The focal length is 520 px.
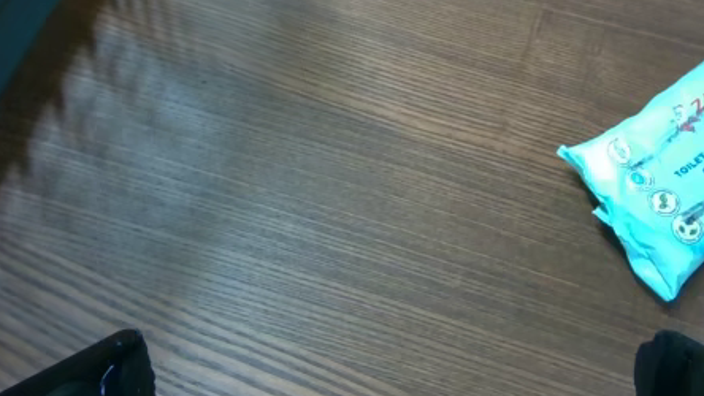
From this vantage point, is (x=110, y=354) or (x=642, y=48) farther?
(x=642, y=48)

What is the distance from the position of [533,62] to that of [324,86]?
119 mm

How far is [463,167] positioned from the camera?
0.27 m

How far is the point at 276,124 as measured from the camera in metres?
0.28

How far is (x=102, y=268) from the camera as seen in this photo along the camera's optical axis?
0.883 feet

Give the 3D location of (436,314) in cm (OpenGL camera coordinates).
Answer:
(4.1, -5.6, -24.9)

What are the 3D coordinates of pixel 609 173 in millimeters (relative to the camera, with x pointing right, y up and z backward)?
(122, 12, -233)

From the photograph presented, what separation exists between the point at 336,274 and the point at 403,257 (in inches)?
1.34

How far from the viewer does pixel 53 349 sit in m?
0.26

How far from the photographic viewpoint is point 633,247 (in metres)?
0.23

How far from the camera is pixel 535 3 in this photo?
29.0 centimetres

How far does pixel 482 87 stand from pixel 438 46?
0.04m

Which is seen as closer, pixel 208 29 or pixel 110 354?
pixel 110 354

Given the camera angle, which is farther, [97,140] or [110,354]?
[97,140]

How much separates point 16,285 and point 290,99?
0.16 m

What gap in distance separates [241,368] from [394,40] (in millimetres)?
190

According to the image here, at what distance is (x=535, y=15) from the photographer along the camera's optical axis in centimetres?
28.8

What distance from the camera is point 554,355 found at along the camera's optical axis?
0.24 meters

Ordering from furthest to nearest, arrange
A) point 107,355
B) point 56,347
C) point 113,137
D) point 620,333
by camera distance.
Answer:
point 113,137 > point 56,347 > point 620,333 > point 107,355

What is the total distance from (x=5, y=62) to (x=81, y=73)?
3.7 cm

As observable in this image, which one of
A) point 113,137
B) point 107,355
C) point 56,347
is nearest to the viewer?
point 107,355

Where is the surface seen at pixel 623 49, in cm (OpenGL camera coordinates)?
(15.6, 8.5, -27.8)

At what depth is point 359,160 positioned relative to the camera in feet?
0.90
